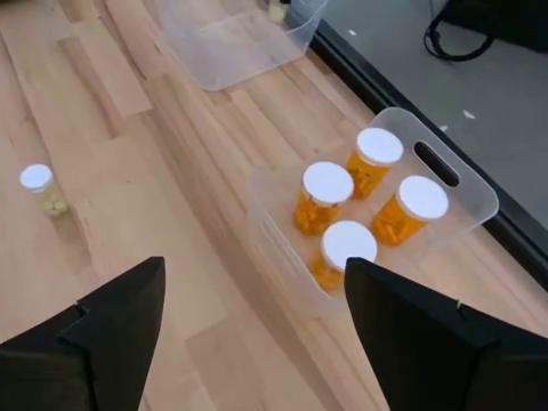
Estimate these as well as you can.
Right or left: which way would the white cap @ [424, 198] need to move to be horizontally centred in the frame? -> left
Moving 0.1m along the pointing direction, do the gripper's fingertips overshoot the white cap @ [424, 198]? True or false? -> false
